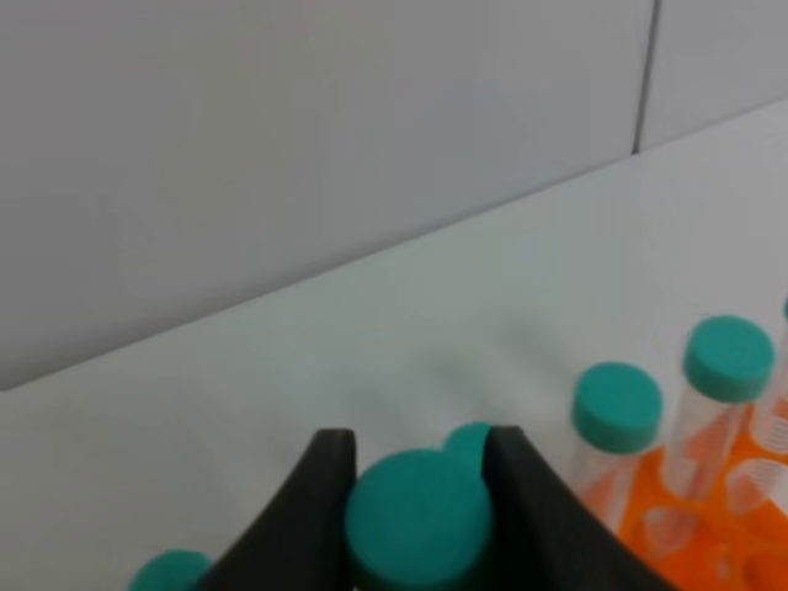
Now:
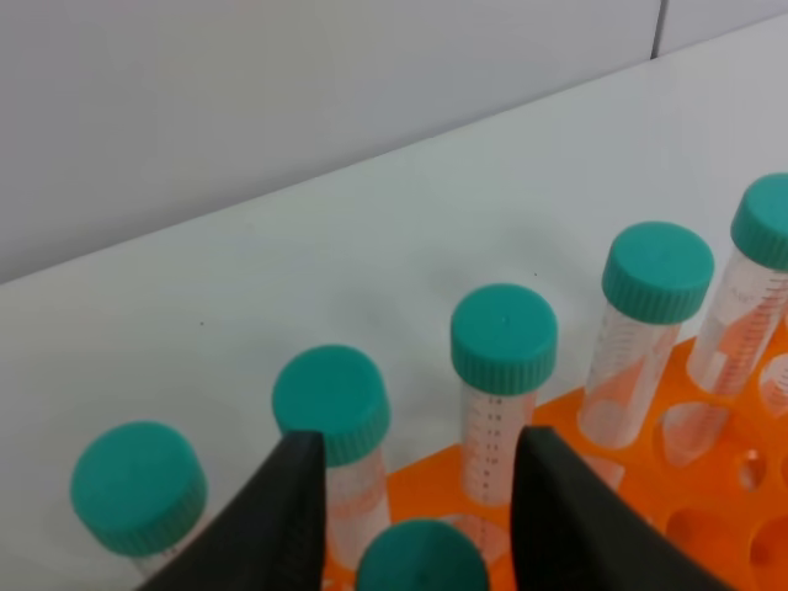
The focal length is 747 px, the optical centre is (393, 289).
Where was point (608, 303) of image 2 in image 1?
[577, 432]
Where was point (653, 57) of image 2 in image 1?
[634, 152]
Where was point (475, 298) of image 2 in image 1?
[460, 437]
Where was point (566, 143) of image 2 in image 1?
[556, 236]
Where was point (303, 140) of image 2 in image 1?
[313, 240]
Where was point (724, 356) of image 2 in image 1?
[688, 465]
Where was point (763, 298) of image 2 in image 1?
[715, 421]
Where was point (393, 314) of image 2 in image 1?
[397, 407]
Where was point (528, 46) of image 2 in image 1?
[519, 147]
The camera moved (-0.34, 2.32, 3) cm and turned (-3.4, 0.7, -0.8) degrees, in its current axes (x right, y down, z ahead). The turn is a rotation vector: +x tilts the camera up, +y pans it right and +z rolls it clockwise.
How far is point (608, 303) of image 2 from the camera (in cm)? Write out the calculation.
In image 1: (577, 432)
Lens distortion: small
With the camera's turn undone = (577, 432) rotated by (3.4, -0.7, 0.8) degrees = (564, 389)
Shift in y = 389 − 303 = 86 px
Pixels from centre = 389 − 289 = 100 px
Depth = (focal length × move down − pixels from centre × move ahead) ÷ shift = (747 × 2.32 − 100 × 3) ÷ 86 = (1733.04 − 300) ÷ 86 = 1433.04 ÷ 86 = 16.7 cm
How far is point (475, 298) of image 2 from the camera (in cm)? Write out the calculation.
In image 1: (460, 437)
Lens distortion: small
With the camera's turn undone = (460, 437) rotated by (3.4, -0.7, 0.8) degrees = (448, 392)
Shift in y = 392 − 298 = 94 px
Pixels from centre = 392 − 289 = 103 px
Depth = (focal length × move down − pixels from centre × move ahead) ÷ shift = (747 × 2.32 − 103 × 3) ÷ 94 = (1733.04 − 309) ÷ 94 = 1424.04 ÷ 94 = 15.1 cm
